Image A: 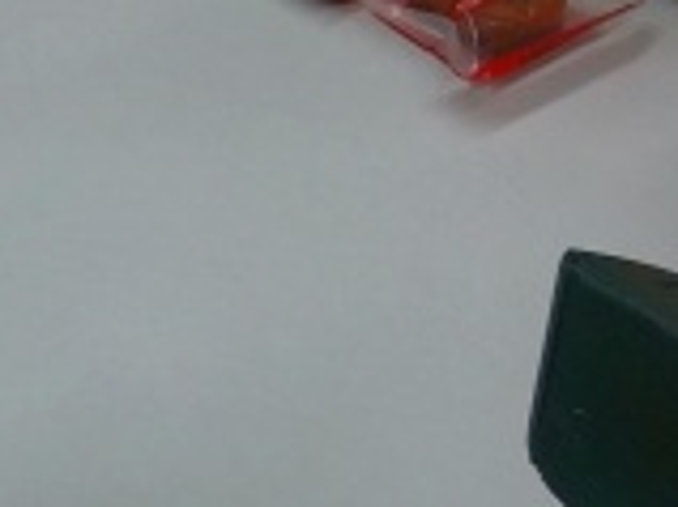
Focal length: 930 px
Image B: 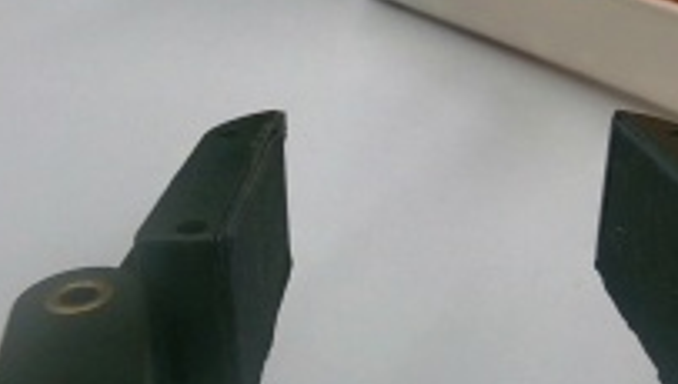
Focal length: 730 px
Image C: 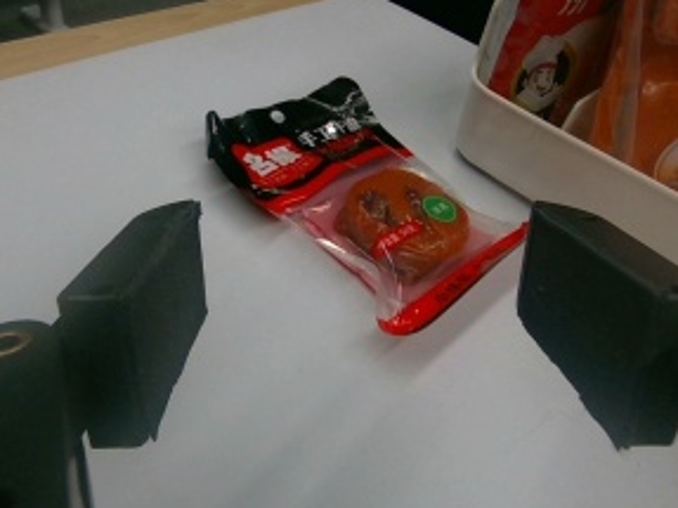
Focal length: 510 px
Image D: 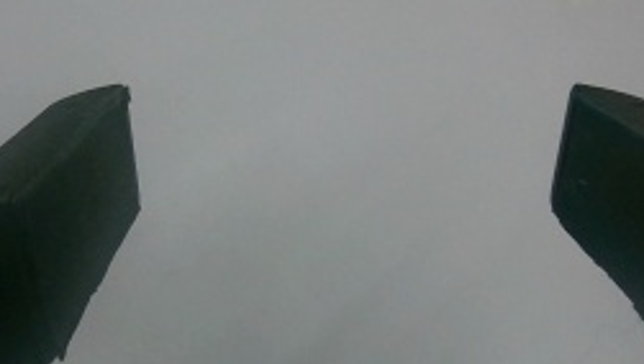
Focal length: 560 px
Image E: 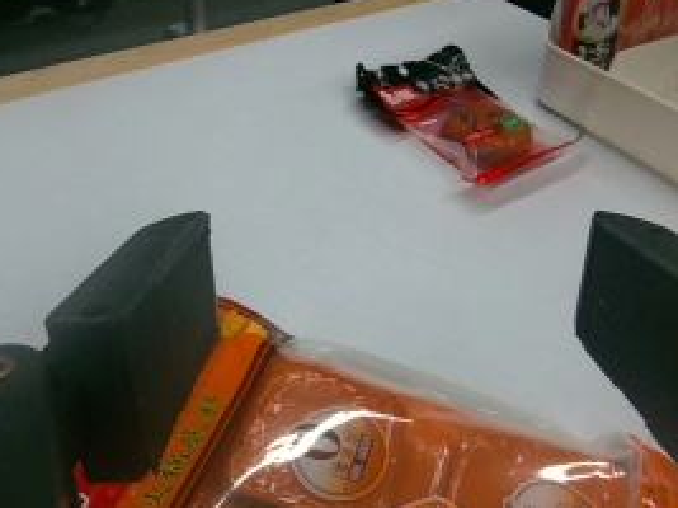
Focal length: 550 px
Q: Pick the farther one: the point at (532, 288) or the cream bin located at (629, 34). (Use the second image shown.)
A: the cream bin located at (629, 34)
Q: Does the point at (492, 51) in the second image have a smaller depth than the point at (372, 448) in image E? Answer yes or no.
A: no
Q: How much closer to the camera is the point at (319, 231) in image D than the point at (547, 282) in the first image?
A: 9.9 cm
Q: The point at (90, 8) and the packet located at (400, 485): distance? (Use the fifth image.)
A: 223.2 cm
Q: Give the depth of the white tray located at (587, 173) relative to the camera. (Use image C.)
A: 25.8 cm
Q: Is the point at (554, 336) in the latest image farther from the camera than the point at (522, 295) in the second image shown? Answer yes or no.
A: yes
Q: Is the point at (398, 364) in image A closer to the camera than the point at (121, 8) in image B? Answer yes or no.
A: yes
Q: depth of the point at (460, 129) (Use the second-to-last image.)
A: 25.9 cm
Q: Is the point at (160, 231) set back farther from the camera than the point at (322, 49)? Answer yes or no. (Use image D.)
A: no
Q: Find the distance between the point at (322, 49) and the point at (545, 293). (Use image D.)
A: 15.3 cm
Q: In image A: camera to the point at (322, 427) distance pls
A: 26.2 cm
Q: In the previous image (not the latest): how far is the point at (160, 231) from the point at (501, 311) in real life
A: 13.2 cm
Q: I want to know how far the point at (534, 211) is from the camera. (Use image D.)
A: 23.7 cm
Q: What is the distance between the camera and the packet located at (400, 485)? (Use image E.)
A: 19.0 cm
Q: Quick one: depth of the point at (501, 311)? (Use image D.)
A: 21.1 cm
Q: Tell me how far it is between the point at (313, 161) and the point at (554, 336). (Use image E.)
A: 18.5 cm
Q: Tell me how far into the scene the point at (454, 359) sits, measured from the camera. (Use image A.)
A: 29.0 cm
